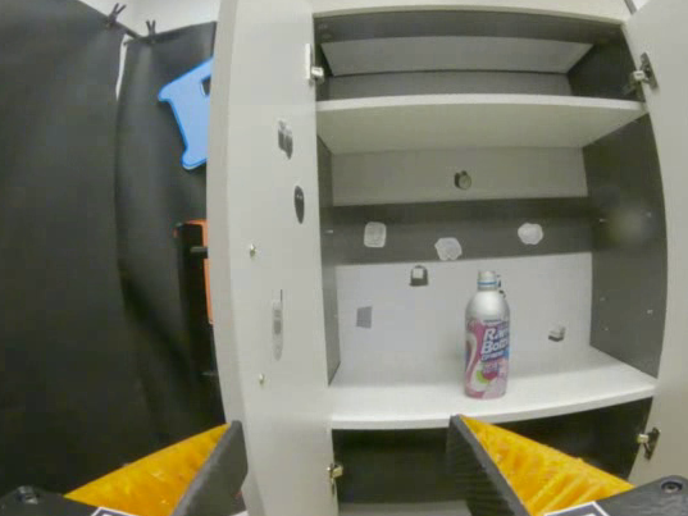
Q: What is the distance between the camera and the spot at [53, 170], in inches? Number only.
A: 30.0
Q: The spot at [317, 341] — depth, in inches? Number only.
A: 17.1
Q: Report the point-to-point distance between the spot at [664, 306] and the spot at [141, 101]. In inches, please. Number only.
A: 51.8
